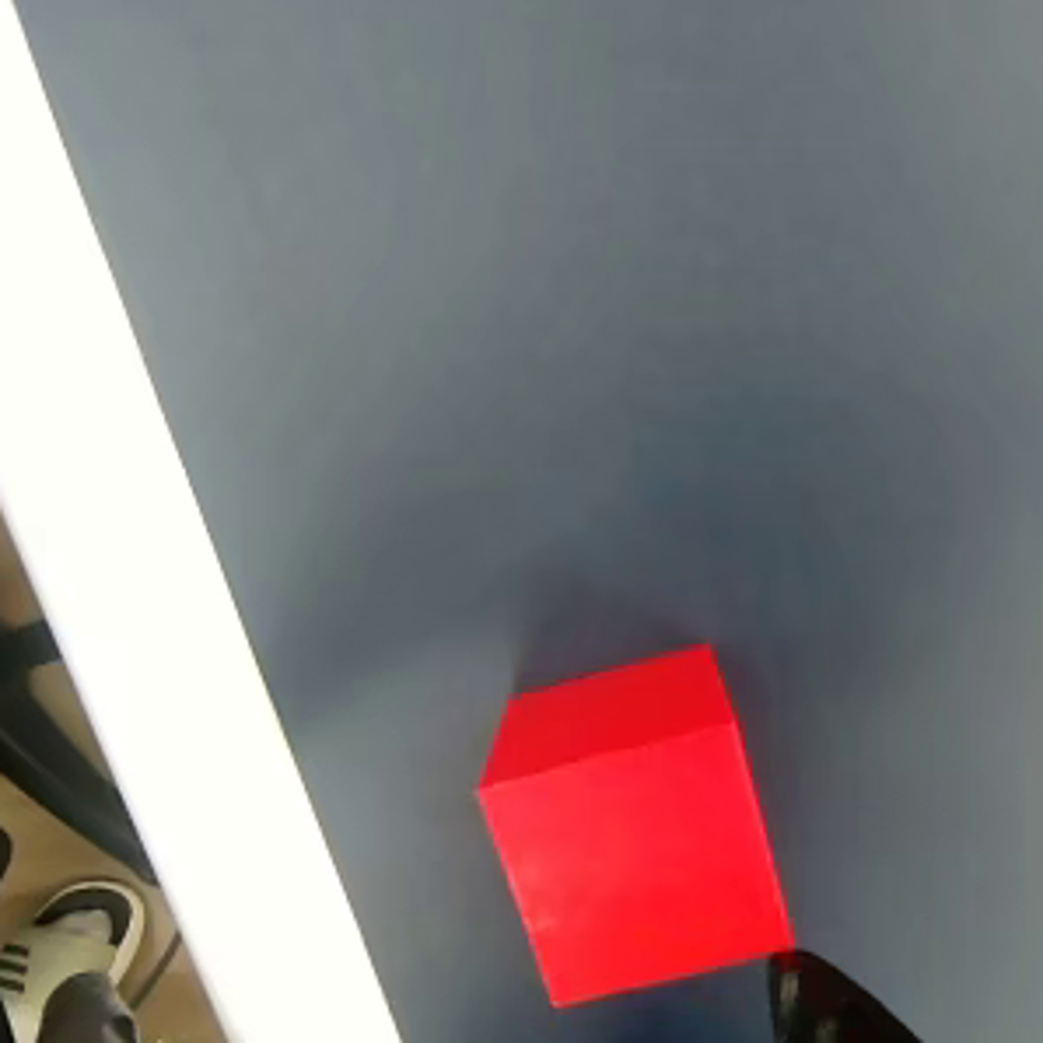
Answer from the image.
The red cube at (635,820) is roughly 0.04 m across.
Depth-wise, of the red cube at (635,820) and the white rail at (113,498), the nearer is the red cube.
